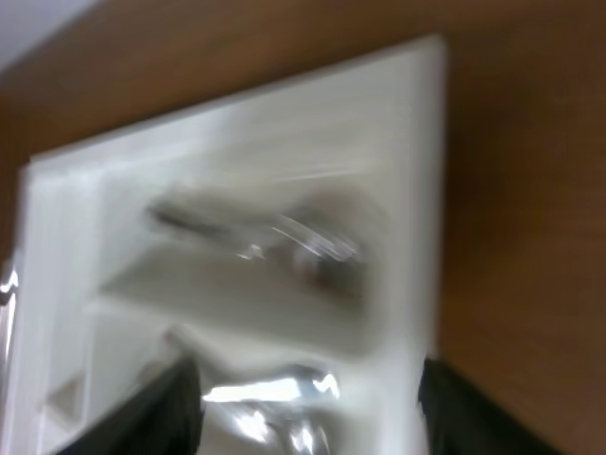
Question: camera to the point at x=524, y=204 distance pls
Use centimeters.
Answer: ~16 centimeters

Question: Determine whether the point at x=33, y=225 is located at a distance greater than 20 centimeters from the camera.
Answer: yes

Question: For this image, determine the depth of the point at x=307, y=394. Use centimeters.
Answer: ~23 centimeters

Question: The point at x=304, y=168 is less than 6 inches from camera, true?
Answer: no

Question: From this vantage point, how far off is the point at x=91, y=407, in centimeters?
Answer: ~30 centimeters

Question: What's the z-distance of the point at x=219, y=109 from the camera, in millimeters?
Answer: ~222 millimeters

